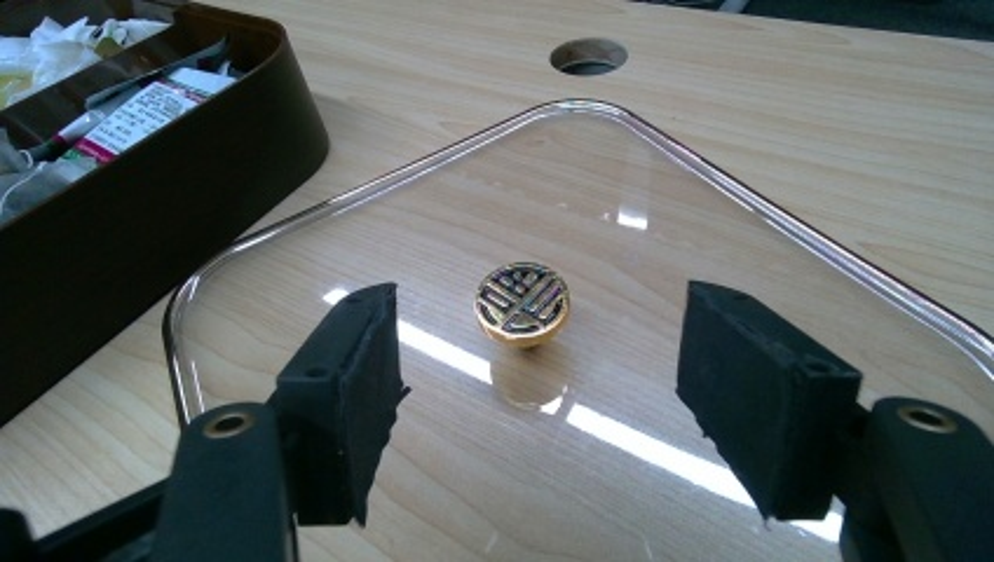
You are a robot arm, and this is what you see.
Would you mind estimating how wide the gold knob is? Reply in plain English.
3.2 centimeters
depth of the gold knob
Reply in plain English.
Looks like 17.5 centimeters.
